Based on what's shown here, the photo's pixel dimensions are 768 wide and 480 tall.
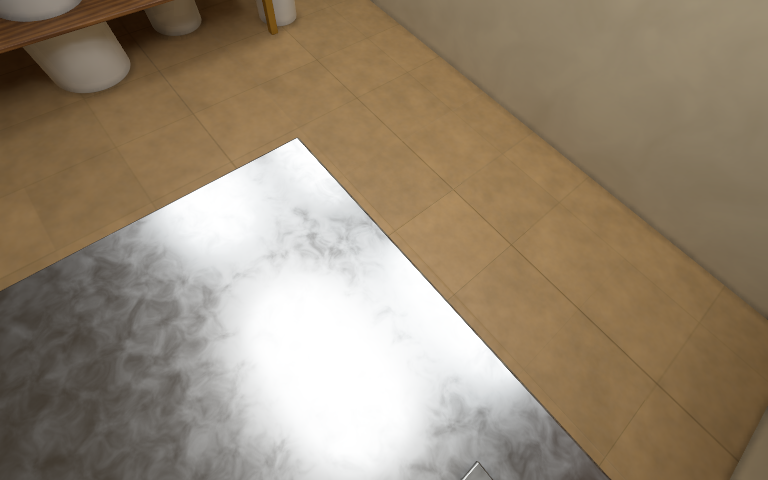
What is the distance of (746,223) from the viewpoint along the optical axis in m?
1.803

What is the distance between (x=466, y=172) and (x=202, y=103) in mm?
1852

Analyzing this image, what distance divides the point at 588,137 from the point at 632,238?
699 mm

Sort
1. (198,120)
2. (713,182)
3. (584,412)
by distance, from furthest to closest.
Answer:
(198,120) → (713,182) → (584,412)

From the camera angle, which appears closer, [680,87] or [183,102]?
[680,87]

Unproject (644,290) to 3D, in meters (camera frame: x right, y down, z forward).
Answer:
(1.523, 0.295, 1.996)

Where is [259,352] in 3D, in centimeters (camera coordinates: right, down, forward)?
(-29.7, 26.9, 81.5)

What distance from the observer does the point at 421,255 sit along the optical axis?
1.967 m

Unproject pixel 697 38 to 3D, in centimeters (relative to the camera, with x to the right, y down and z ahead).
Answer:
(143.0, -91.9, 155.7)

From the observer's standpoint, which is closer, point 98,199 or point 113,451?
point 113,451

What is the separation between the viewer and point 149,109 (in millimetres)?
2265

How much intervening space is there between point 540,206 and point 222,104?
7.341ft

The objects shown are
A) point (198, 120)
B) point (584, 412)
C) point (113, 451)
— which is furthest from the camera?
point (198, 120)

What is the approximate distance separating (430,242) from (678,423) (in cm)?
151.3

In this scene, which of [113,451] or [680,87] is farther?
[680,87]

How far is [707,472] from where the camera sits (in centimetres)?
159.9

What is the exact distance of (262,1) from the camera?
2512mm

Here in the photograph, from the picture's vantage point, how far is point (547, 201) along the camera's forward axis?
222.2 cm

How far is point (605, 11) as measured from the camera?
176.6cm

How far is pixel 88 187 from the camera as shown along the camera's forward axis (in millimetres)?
1969

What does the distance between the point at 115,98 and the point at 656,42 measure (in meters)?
3.190

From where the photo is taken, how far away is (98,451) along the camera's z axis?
0.703 m

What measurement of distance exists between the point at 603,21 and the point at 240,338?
2.264 metres
